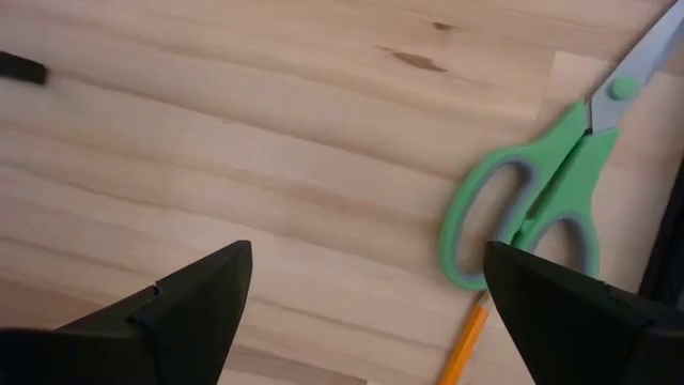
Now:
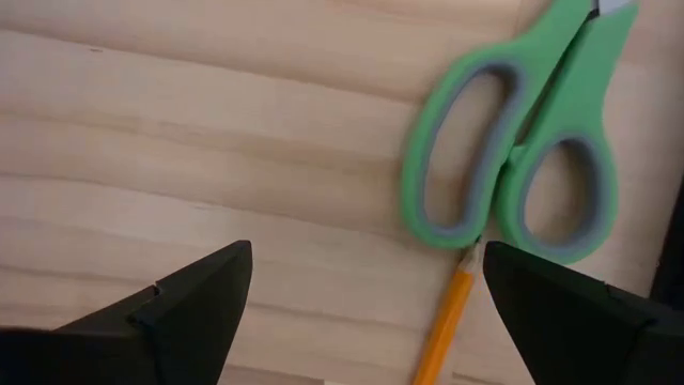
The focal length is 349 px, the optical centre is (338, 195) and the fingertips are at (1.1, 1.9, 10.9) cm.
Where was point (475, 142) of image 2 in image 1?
[497, 212]
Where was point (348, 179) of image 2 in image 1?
[395, 230]
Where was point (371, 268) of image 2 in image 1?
[409, 298]
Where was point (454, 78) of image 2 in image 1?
[486, 168]
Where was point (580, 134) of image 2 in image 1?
[574, 215]
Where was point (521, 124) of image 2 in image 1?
[531, 204]
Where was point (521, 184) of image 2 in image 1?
[528, 246]
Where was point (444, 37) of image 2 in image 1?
[476, 136]
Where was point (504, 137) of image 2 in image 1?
[519, 212]
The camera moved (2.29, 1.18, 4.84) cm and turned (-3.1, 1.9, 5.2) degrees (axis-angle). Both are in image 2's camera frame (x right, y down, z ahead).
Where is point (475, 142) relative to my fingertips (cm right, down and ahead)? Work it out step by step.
Match in image 1: (497, 212)
Lens distortion: small
Without the rotation = (497, 212) rotated by (3.1, -1.9, -5.2) degrees = (483, 179)
Disparity in y = 179 - 142 = 37 px
Pixels from centre = 179 - 195 = -16 px
Depth = (focal length · move down - pixels from centre · move ahead) / disparity = (349 · 1.18 - (-16) · 4.84) / 37 = (411.82 - (-77.44)) / 37 = 489.26 / 37 = 13.2 cm
Right of the camera = (x - centre x) · depth / focal length = (475 - 338) · 13.2 / 349 = 5.2 cm
Down from the camera = (y - centre y) · depth / focal length = (142 - 195) · 13.2 / 349 = -2.0 cm
Offset = (right, down, depth) - fingertips = (5.2, -2.0, 13.2) - (1.1, 1.9, 10.9) = (4.1, -3.9, 2.3) cm
Between the fingers? no
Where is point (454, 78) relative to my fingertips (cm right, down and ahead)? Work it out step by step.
Match in image 1: (486, 168)
Lens distortion: small
Without the rotation = (486, 168) rotated by (3.1, -1.9, -5.2) degrees = (470, 137)
Disparity in y = 137 - 78 = 59 px
Pixels from centre = 137 - 195 = -58 px
Depth = (focal length · move down - pixels from centre · move ahead) / disparity = (349 · 1.18 - (-58) · 4.84) / 59 = (411.82 - (-280.72)) / 59 = 692.54 / 59 = 11.7 cm
Right of the camera = (x - centre x) · depth / focal length = (454 - 338) · 11.7 / 349 = 3.9 cm
Down from the camera = (y - centre y) · depth / focal length = (78 - 195) · 11.7 / 349 = -3.9 cm
Offset = (right, down, depth) - fingertips = (3.9, -3.9, 11.7) - (1.1, 1.9, 10.9) = (2.8, -5.8, 0.8) cm
Between the fingers? no
